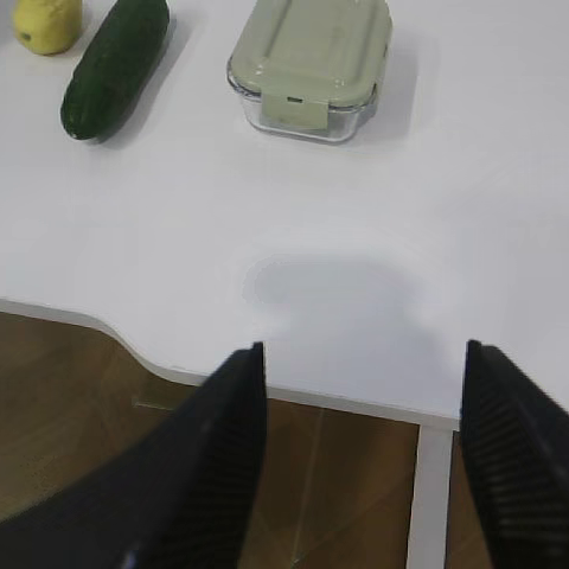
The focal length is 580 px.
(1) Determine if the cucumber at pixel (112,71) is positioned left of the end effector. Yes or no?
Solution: yes
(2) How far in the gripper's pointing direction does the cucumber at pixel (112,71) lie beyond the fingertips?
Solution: 0.340 m
